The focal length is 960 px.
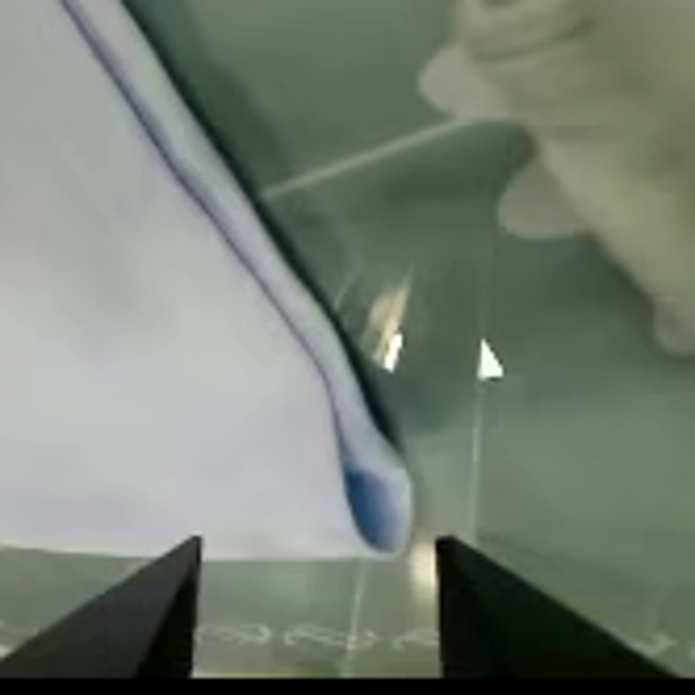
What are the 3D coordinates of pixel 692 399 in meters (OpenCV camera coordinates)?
(0.060, 0.009, 0.169)

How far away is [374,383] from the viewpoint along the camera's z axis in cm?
19.8

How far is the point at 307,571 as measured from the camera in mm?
256

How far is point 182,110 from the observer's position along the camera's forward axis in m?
0.166

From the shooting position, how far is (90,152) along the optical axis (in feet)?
0.588

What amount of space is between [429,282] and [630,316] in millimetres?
35

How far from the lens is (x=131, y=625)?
145 mm

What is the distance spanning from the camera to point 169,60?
0.162 metres

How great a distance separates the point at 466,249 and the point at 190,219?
0.053 meters

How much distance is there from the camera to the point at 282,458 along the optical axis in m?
0.222

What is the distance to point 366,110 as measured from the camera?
153 mm

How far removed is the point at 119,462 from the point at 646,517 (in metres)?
0.134

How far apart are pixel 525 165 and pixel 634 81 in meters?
0.021

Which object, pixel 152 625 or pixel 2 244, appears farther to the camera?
pixel 2 244

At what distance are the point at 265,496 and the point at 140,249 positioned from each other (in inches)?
2.93

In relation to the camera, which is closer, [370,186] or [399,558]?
[370,186]

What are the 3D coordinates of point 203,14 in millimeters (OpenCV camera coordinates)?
(-23, -52, 152)

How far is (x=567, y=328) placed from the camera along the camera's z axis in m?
0.169

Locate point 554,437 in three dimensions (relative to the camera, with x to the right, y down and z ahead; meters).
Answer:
(0.040, 0.018, 0.188)

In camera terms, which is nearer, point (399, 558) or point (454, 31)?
point (454, 31)

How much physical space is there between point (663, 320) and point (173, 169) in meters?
0.090
